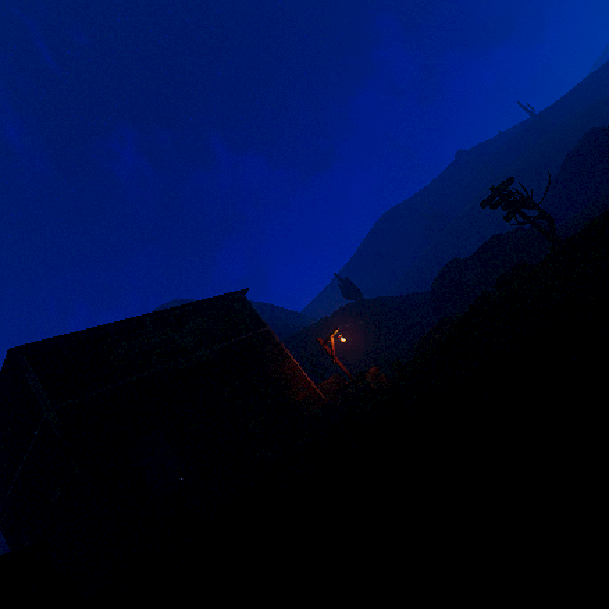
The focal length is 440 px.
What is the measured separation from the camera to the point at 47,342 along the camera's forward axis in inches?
513

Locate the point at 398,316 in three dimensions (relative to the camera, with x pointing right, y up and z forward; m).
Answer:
(7.86, -1.00, 39.07)

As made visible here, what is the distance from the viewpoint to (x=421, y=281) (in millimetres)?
71284

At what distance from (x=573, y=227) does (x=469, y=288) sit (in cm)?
694

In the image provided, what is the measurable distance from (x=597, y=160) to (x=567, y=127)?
2675cm

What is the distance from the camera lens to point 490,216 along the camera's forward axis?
63428mm

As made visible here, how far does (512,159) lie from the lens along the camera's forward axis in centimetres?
8142

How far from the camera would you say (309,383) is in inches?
756

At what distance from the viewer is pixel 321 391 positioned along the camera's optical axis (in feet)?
63.9

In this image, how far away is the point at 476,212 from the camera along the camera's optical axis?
216ft

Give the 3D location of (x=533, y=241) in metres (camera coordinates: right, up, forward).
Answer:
(14.67, 4.13, 30.19)

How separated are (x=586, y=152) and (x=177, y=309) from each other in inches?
1571

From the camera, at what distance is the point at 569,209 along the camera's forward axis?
43306 millimetres

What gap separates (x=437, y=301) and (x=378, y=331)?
5052mm

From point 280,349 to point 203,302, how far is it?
3.93 meters

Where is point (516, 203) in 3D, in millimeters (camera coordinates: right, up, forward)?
(8134, 3924, 17945)

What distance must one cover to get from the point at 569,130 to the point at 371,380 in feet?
189

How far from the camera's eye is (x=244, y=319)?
1946 cm
